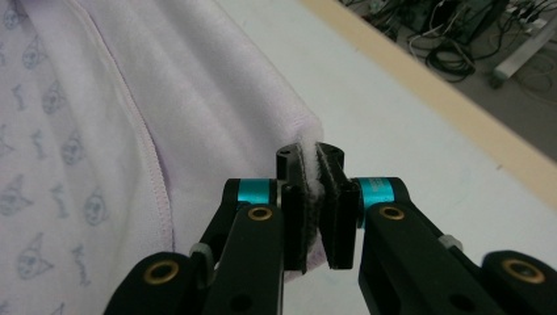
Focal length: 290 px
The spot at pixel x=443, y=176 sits 25.7 centimeters from the camera.
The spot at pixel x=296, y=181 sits 8.5 centimeters from the camera.
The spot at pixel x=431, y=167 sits 26.1 centimeters from the camera.
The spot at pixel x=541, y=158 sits 28.8 centimeters from the camera.
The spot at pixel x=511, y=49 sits 137.5 centimeters from the camera.
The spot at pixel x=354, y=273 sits 20.9 centimeters from the camera.
